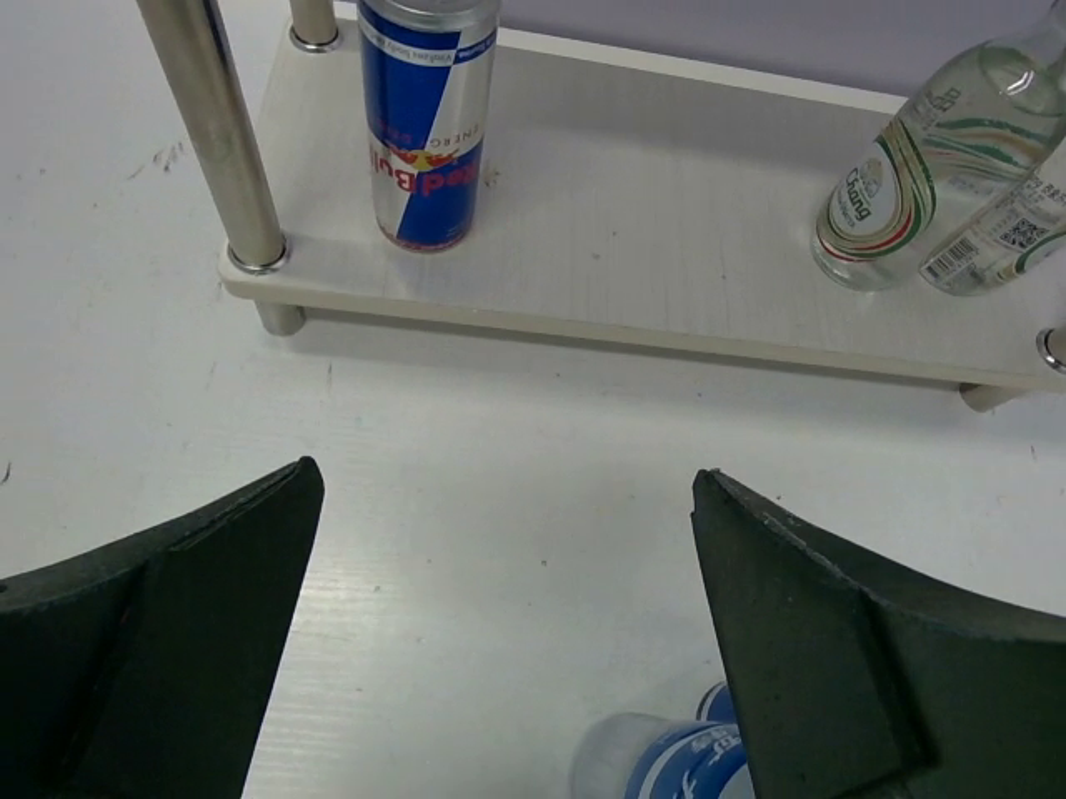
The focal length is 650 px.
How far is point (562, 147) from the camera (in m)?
0.387
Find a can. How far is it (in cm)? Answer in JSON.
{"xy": [427, 49], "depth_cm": 23.2}
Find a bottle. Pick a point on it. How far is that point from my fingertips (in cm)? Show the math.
Where the fingertips would meet: at (504, 481), depth ≈ 14.9 cm
Bottle: at (986, 117), depth ≈ 27.7 cm
Forward = object depth − fingertip depth = 27.7 − 14.9 = 12.8 cm
Right of the fingertips ≈ 20.2 cm
Down from the fingertips ≈ -14.1 cm
Distance = √(forward² + right² + down²) = √(12.8² + 20.2² + (-14.1)²) = 27.8 cm
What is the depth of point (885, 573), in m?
0.087
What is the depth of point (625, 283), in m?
0.355
